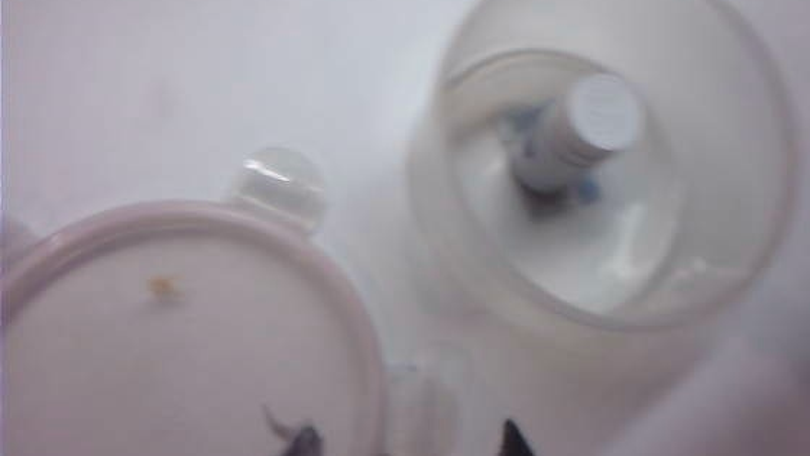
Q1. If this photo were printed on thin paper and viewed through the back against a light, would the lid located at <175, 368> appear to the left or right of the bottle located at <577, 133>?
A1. right

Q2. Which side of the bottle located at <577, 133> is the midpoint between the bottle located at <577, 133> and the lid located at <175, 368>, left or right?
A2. left

